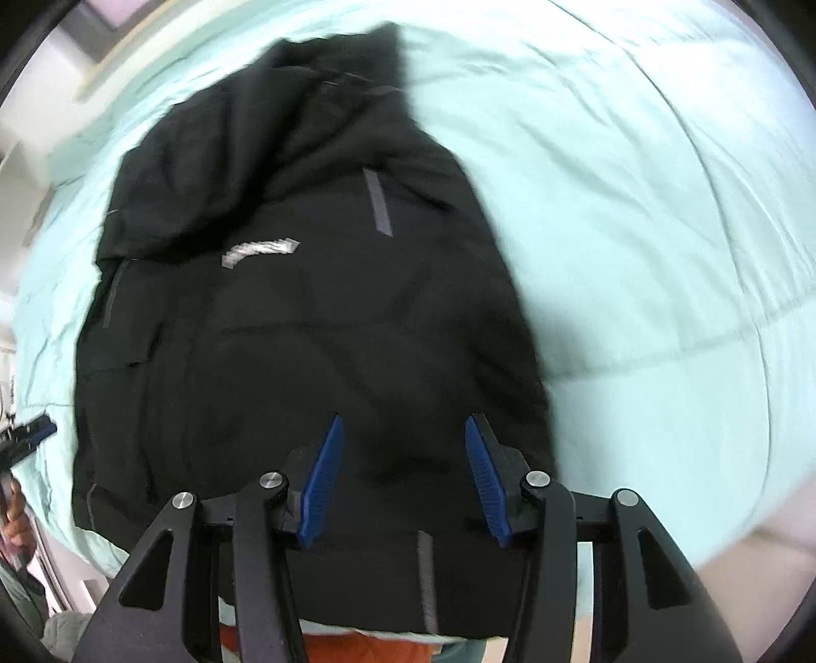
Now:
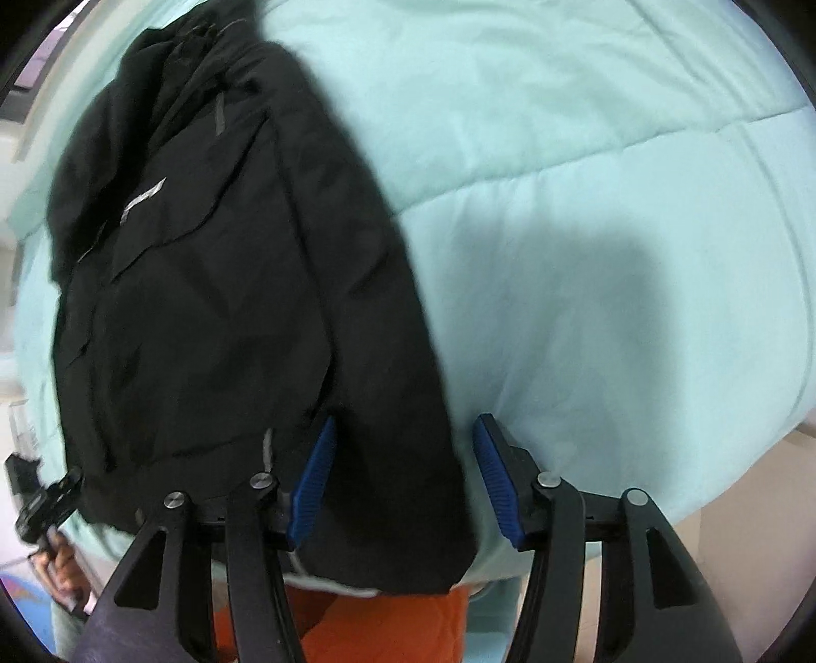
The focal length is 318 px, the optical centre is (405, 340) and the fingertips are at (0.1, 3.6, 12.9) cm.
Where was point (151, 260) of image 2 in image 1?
[291, 336]
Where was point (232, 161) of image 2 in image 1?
[408, 277]
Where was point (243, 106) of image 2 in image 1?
[420, 217]
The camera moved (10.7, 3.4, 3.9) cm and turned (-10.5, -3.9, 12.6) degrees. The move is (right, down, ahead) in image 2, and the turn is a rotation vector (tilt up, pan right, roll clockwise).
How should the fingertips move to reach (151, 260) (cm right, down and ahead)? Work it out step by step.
In image 1: (291, 336)
Lens distortion: too large to triangulate
Estimated depth ~ 14.8 cm
Right of the camera ~ -16.0 cm
Down from the camera ~ -5.1 cm
From the fingertips = (right, down, depth) - fingertips = (-16.0, -5.1, 14.8) - (0.1, 3.6, 12.9) = (-16.1, -8.7, 1.9) cm
Between the fingers? no
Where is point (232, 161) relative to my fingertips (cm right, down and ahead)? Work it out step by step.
In image 1: (408, 277)
Lens distortion: too large to triangulate
Estimated depth ~ 13.5 cm
Right of the camera ~ -9.5 cm
Down from the camera ~ -9.9 cm
From the fingertips = (right, down, depth) - fingertips = (-9.5, -9.9, 13.5) - (0.1, 3.6, 12.9) = (-9.6, -13.5, 0.6) cm
Between the fingers? no
